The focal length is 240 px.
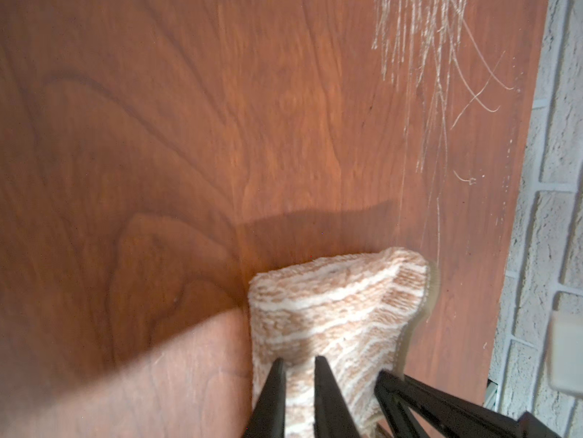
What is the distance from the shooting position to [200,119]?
0.097 metres

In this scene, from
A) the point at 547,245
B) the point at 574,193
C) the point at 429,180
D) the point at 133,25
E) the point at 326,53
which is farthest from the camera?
the point at 547,245

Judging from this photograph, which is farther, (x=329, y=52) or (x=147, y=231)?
(x=329, y=52)

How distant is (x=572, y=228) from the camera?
0.344 meters

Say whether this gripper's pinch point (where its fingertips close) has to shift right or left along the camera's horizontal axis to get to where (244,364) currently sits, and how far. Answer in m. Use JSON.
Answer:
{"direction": "left", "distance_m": 0.028}

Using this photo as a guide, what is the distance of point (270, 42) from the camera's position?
0.107m

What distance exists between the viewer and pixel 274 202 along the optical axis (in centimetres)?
12.0

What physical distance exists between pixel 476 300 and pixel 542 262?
0.589 ft

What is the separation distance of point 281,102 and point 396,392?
7.42 inches

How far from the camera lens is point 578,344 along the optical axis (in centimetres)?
10.2

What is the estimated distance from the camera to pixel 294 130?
121 millimetres

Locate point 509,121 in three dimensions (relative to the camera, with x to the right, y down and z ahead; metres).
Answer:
(0.258, -0.108, 0.280)

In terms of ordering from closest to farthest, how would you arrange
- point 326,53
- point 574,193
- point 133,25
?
1. point 133,25
2. point 326,53
3. point 574,193

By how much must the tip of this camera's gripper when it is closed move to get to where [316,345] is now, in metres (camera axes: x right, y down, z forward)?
(0.008, 0.006, 0.024)

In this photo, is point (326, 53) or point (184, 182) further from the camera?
point (326, 53)

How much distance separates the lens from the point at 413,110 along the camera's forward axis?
0.171 meters

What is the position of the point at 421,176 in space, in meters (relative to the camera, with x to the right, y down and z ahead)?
(0.104, -0.032, 0.190)

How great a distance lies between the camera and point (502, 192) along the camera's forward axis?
0.302 metres

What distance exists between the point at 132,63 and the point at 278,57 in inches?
2.25

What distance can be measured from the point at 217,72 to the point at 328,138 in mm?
61

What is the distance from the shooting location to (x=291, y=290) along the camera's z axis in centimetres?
11.2

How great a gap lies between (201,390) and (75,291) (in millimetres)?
67

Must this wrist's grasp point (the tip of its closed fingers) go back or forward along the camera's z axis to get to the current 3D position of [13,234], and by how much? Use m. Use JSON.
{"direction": "back", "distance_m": 0.020}

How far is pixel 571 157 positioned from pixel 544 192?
0.177ft

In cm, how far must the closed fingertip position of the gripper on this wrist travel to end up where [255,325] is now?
3.0

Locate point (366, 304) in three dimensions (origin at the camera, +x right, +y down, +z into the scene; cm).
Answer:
(4.3, 4.6, 13.8)

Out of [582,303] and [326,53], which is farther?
[582,303]
